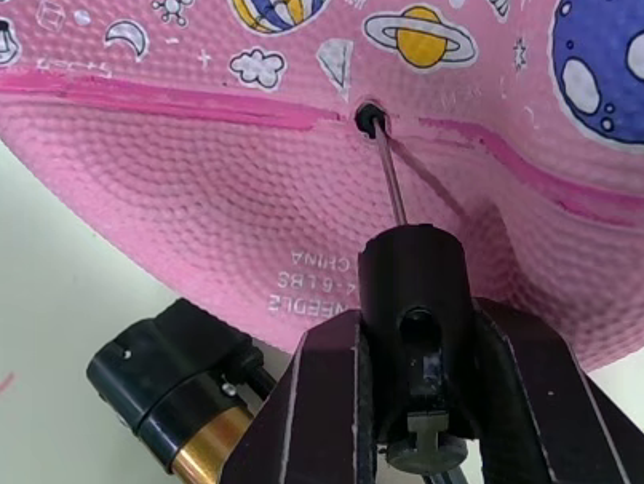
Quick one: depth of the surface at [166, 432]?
19.5cm
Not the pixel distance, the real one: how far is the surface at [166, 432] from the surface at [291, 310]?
9.2cm
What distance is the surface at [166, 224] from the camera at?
12.8cm
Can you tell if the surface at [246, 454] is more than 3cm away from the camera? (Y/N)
Y
